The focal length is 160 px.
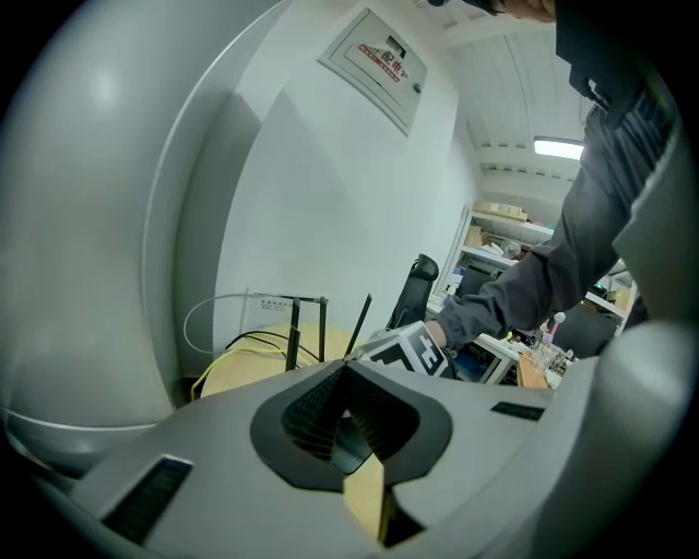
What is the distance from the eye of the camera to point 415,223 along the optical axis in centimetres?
83.1

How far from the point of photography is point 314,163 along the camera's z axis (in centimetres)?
44.7

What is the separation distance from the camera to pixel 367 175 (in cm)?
56.6

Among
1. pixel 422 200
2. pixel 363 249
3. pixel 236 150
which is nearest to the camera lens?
pixel 236 150

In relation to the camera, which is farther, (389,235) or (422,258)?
(422,258)

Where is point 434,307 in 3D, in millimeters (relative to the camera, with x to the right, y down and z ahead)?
(821, 283, 1441)

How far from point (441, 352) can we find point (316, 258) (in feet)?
1.584

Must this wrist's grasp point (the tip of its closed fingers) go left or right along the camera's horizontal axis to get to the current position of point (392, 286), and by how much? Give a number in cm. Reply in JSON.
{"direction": "right", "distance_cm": 24.6}

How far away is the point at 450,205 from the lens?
58.68 inches

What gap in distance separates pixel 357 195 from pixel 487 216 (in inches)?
73.00

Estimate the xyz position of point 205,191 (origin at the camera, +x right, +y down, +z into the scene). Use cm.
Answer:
(-36.2, -22.1, 31.4)

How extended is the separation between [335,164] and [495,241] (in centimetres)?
247.8

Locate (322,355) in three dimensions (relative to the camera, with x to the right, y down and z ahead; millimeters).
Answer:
(-52, 164, 325)

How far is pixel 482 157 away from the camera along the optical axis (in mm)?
1611

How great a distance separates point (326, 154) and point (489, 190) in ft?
9.282

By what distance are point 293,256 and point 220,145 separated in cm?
38.5

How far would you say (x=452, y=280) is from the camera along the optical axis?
170.8 cm

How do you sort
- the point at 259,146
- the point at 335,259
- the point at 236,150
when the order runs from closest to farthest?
1. the point at 236,150
2. the point at 259,146
3. the point at 335,259

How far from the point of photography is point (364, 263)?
2.355 feet

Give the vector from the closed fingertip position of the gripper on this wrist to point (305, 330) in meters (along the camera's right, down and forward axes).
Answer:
(-0.156, 0.132, 0.442)

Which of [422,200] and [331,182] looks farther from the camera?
[422,200]

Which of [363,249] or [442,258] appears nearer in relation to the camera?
[363,249]

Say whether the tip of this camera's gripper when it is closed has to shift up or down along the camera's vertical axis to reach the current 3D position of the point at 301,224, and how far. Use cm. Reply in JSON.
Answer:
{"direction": "up", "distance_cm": 22.4}

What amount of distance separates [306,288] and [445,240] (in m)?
1.680

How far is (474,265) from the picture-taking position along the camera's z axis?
6.667ft

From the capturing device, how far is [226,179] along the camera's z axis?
1.096 ft

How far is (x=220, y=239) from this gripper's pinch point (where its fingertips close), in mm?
474
